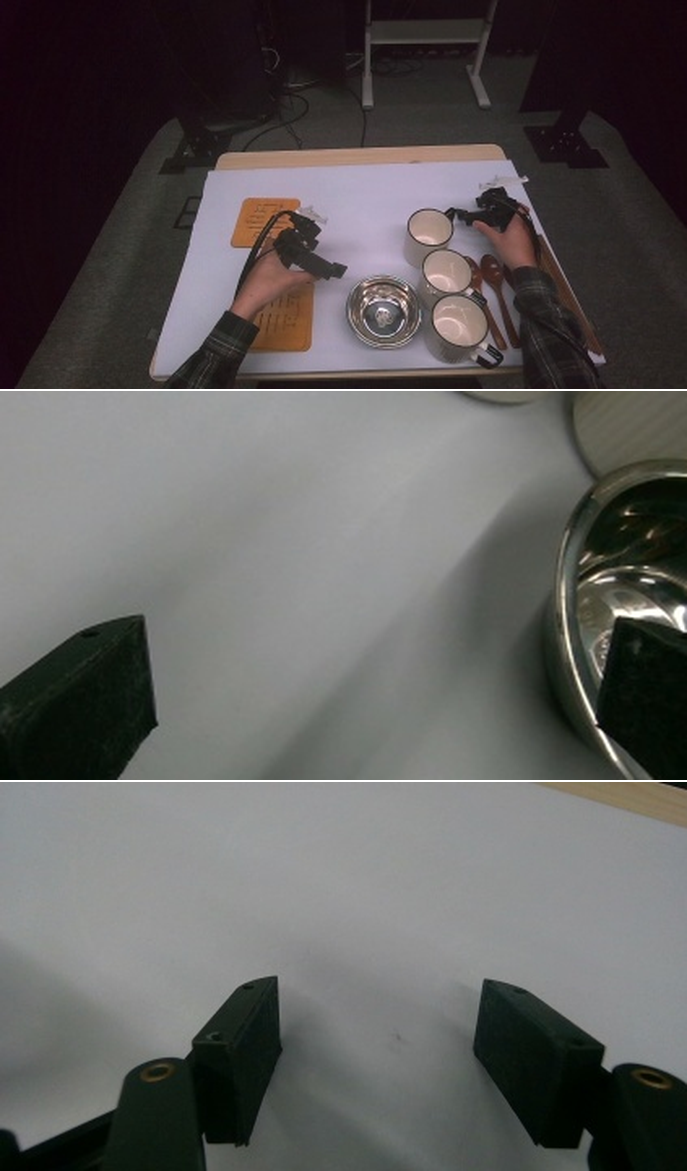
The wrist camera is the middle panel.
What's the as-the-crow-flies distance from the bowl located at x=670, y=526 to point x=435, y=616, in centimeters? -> 10.3 cm
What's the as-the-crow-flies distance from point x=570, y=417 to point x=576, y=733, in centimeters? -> 15.5 cm
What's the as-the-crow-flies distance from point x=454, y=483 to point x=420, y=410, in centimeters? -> 3.8 cm
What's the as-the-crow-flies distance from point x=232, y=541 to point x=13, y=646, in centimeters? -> 7.7 cm
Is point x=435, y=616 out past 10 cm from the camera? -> yes
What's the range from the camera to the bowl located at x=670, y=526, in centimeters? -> Estimated at 18.9 cm.
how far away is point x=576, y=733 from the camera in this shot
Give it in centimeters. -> Around 17.8 cm.
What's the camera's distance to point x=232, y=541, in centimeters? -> I'd estimate 17.0 cm.
